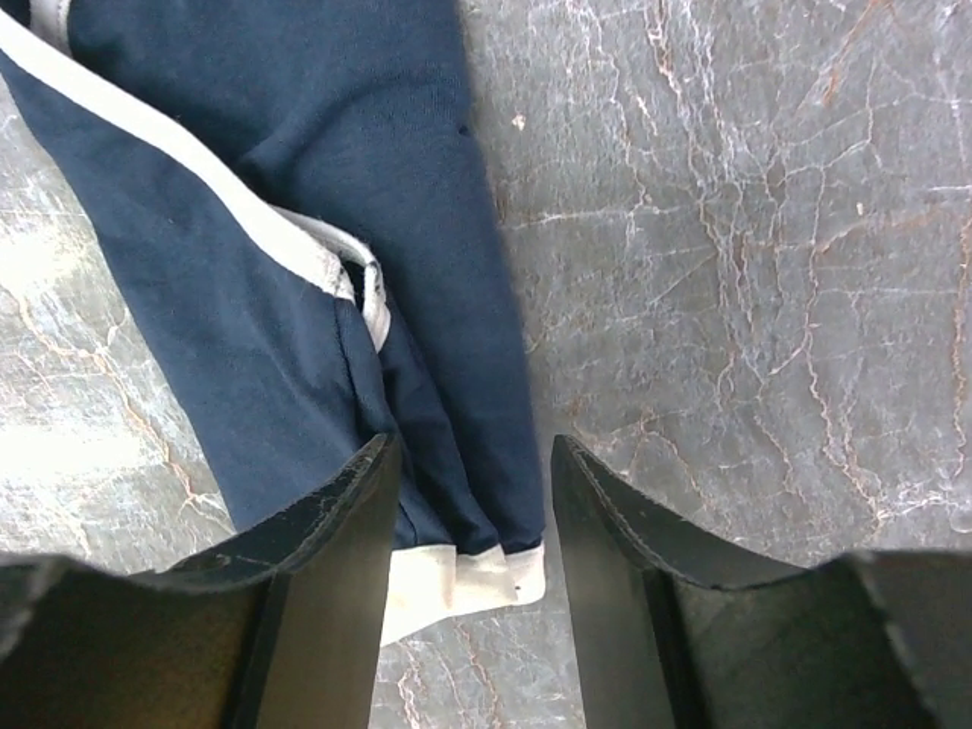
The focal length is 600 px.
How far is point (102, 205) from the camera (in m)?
0.136
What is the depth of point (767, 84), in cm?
12.9
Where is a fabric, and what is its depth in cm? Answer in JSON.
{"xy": [210, 129], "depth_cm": 12.9}
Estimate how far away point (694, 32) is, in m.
0.125
